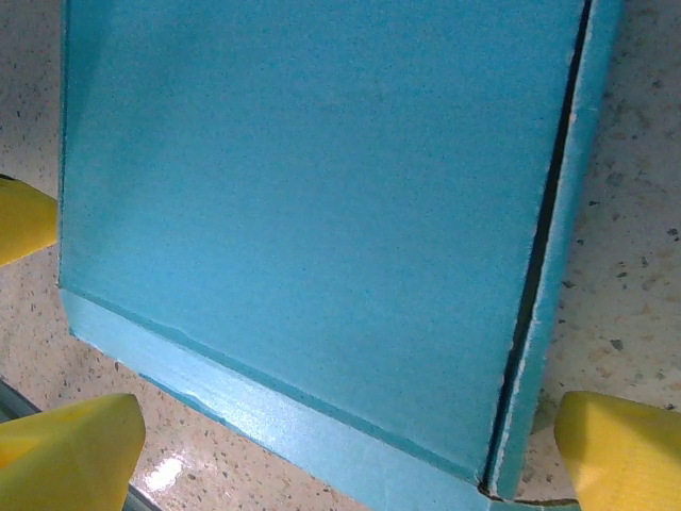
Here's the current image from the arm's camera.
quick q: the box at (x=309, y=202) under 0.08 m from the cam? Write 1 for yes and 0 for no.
0
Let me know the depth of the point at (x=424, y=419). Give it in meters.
0.098 m
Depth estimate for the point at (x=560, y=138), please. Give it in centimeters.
7.9 cm
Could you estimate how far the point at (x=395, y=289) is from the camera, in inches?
3.9 in
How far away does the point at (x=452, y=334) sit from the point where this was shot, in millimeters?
93 mm
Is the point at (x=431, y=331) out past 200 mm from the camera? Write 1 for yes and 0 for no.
0
